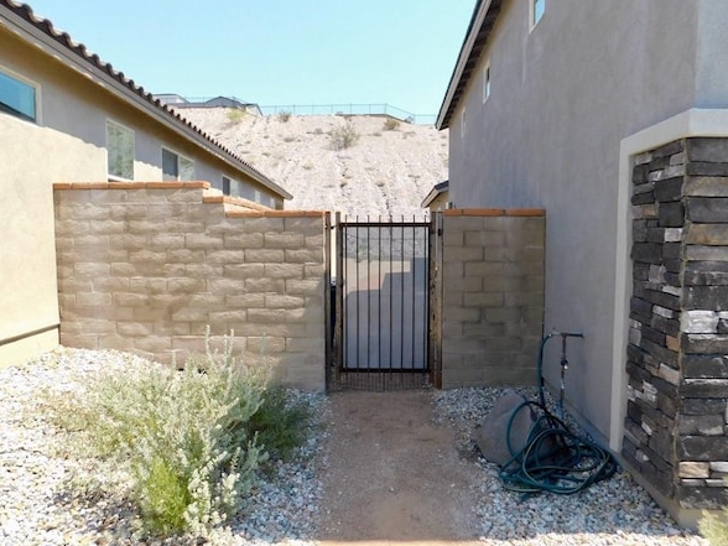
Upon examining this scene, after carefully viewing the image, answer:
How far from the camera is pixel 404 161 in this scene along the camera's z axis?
42142 mm

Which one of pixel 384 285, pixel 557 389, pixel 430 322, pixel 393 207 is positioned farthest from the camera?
pixel 393 207

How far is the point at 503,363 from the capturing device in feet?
18.6

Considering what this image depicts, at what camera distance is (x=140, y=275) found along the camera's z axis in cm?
572

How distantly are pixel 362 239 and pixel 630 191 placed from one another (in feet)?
74.7

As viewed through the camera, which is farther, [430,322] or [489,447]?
[430,322]

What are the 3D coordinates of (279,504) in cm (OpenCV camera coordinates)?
(-64, 175, 346)

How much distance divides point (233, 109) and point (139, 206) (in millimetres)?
47294

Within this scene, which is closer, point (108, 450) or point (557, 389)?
point (108, 450)

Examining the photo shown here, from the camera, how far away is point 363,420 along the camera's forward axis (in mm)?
5033

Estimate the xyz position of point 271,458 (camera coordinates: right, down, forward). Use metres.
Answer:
(-0.81, 1.63, 4.01)

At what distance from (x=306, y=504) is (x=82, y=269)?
167 inches

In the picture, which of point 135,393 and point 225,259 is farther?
point 225,259

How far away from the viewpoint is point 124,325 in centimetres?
579

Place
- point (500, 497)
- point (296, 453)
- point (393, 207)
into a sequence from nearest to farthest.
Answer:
1. point (500, 497)
2. point (296, 453)
3. point (393, 207)

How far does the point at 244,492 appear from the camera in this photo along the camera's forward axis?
3.34 meters

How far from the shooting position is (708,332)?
9.50 ft

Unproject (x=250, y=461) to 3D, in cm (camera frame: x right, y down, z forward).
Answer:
(-82, 135, 329)

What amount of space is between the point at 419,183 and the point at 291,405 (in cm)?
3527

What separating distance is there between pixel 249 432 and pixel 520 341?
340cm

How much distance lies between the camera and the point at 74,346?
5.84 metres

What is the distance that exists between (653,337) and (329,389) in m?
3.78

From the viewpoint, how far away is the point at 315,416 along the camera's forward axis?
16.6 feet
